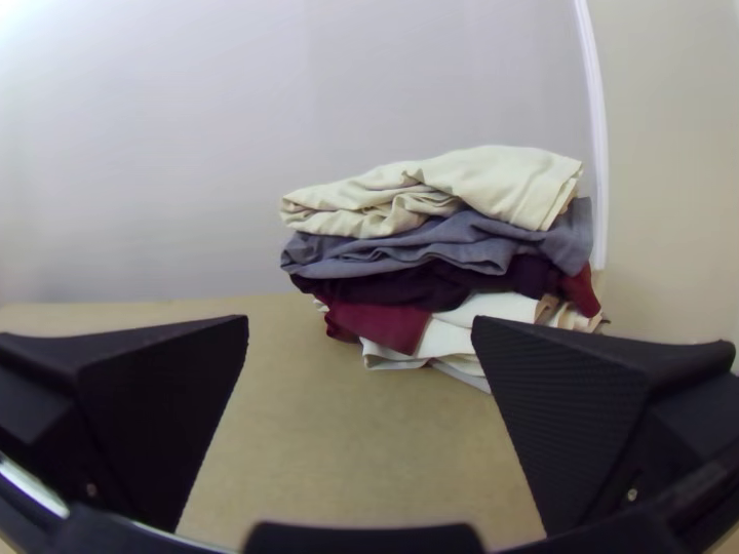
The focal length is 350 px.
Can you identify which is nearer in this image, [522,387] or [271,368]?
[522,387]

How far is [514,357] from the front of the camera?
0.271 ft

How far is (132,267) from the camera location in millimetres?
622

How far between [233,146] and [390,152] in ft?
0.920

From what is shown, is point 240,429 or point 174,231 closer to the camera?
point 240,429

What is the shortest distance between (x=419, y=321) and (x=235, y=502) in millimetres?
218

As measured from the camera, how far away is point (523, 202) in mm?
243

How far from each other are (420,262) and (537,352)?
224mm

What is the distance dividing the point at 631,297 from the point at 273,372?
680mm

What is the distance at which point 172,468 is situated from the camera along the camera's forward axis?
0.205 ft

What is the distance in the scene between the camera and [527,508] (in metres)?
0.169

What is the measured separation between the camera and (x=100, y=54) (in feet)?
1.489

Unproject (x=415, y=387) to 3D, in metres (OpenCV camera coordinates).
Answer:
(0.041, 0.102, 0.311)

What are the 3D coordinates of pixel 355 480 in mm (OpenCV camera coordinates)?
(-9, 143, 216)

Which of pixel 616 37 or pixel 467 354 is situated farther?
pixel 616 37

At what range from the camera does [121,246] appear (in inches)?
23.82

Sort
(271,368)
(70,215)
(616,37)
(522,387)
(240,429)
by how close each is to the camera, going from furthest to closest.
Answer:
(70,215) → (616,37) → (271,368) → (240,429) → (522,387)

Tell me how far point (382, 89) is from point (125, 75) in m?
0.513

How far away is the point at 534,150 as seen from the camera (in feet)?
1.033

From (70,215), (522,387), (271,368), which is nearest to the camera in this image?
(522,387)

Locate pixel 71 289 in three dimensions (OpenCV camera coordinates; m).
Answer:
(-0.720, 0.058, 0.628)

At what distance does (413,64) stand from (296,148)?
257mm

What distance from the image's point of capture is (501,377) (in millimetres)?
90
